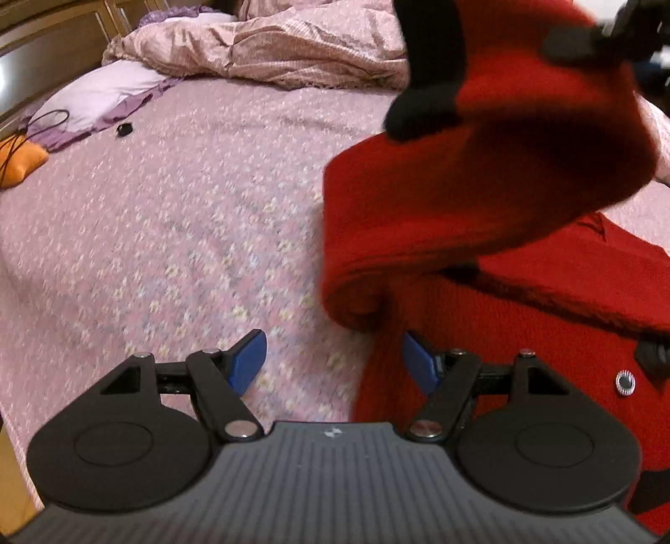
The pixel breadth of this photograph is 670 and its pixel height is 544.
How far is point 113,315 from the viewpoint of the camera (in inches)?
7.43

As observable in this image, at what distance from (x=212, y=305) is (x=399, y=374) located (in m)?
0.127

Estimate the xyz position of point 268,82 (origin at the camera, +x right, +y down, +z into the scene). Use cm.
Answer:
(-14.0, -38.3, 57.3)

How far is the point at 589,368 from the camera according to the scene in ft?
0.513

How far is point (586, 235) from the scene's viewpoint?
26.6 cm

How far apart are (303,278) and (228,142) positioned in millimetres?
252

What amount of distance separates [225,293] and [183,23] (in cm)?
88.6

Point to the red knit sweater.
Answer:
(524, 335)

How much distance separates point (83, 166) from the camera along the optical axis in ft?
1.067

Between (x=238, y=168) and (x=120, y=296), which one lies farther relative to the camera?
(x=238, y=168)

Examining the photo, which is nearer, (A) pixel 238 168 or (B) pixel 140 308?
(B) pixel 140 308

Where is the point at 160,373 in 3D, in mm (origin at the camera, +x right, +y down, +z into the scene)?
(-55, 35, 83)

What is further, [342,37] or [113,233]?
[342,37]

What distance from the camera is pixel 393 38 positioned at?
503 mm

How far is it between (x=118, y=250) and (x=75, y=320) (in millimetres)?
74

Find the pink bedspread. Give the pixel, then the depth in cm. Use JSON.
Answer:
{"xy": [189, 230], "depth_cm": 24.8}

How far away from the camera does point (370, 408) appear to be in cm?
15.2

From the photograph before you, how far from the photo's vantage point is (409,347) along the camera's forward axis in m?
0.127

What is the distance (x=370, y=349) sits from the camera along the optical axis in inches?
7.30
